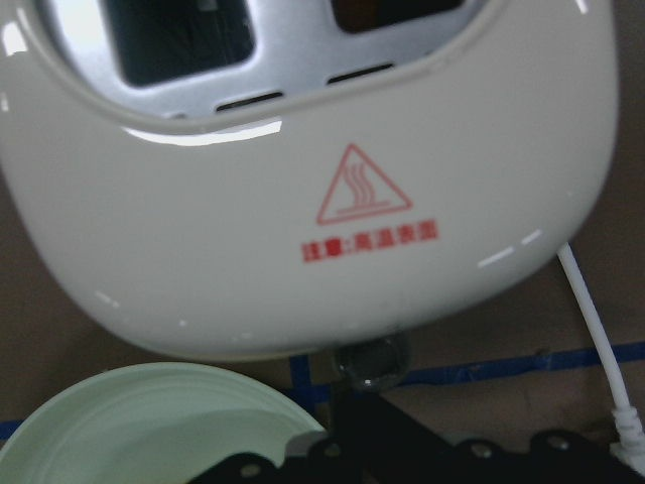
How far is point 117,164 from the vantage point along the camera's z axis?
0.084m

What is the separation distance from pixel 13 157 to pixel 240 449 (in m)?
0.200

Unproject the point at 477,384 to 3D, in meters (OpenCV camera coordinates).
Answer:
(0.081, 0.076, 0.250)

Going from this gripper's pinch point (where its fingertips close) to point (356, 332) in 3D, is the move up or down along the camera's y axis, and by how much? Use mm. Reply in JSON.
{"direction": "up", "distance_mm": 40}

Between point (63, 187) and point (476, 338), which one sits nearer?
point (63, 187)

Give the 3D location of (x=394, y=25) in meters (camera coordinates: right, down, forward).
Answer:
(0.013, -0.041, 0.089)

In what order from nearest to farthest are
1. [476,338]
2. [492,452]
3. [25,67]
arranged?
[25,67]
[492,452]
[476,338]

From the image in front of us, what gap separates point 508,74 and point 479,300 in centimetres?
4.3

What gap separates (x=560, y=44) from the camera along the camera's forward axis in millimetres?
87

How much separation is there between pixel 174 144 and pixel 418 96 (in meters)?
0.045

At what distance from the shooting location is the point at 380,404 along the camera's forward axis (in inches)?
5.42

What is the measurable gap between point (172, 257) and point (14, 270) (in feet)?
0.674

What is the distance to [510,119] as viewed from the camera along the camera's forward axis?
86mm

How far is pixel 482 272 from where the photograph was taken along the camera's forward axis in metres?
0.088

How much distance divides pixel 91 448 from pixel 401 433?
0.629 feet

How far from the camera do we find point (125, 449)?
0.793 feet

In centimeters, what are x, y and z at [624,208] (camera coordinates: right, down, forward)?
(15.9, -1.8, 24.8)

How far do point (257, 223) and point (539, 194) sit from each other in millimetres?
53

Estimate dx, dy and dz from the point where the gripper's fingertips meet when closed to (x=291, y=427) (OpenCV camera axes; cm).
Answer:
(-2.9, 3.7, 8.0)

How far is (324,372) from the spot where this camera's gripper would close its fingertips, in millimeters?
89

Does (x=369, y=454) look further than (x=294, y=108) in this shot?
Yes

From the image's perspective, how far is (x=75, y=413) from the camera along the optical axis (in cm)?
23.0

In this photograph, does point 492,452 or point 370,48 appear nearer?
point 370,48

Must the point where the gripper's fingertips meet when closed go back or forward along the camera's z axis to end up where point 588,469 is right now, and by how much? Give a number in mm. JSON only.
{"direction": "back", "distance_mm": 56}

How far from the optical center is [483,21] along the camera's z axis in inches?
3.36

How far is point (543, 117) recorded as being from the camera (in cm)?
8.7

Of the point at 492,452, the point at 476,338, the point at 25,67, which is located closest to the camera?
the point at 25,67
